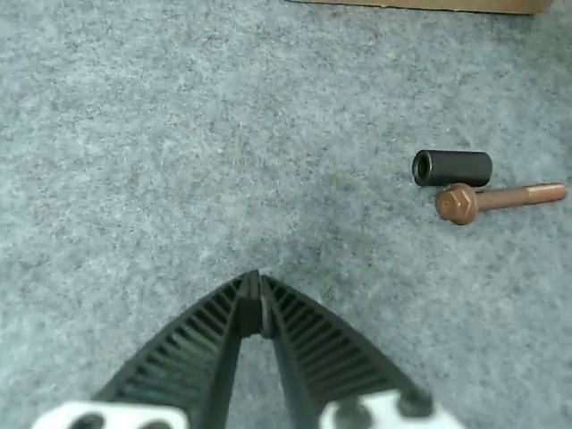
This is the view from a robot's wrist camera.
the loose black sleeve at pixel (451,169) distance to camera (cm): 19.6
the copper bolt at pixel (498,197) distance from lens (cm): 19.9
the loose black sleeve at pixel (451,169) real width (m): 0.016
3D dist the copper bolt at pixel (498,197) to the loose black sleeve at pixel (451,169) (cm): 2.8
